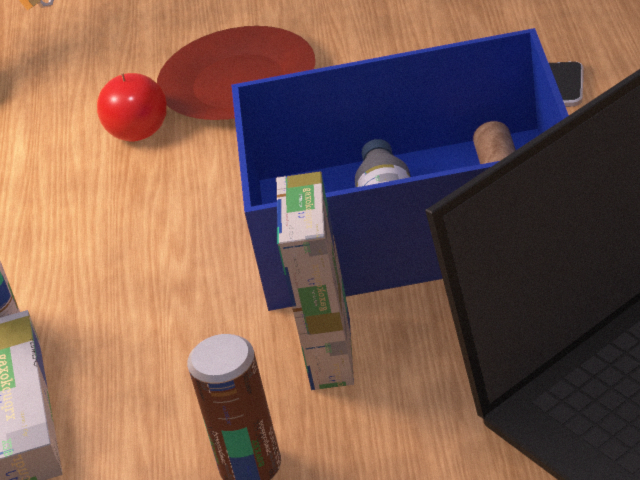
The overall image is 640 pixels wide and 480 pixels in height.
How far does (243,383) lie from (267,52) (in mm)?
640

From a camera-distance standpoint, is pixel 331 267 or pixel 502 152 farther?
pixel 502 152

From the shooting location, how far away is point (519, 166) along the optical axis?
47.81 inches

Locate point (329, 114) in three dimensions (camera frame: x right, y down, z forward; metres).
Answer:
(0.009, -0.124, 1.544)

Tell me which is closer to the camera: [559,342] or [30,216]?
[559,342]

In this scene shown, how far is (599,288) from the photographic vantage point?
52.00 inches

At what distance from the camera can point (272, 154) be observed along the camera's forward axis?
1.568 m

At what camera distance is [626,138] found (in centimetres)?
128.0

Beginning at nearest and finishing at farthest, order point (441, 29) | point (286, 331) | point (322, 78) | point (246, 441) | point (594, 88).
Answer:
point (246, 441) < point (286, 331) < point (322, 78) < point (594, 88) < point (441, 29)

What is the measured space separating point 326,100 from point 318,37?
261 millimetres

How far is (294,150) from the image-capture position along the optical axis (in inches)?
61.72

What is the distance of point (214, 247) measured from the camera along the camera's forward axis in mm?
1523

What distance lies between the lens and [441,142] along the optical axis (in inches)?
62.20

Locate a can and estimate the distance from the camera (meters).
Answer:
(234, 408), 1.215 meters

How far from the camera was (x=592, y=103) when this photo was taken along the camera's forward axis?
49.07 inches

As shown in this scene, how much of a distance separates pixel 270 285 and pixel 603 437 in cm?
34.4

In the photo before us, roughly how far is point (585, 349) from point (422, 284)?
180 millimetres

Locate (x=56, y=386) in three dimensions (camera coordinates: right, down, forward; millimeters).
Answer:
(-239, 133, 1409)
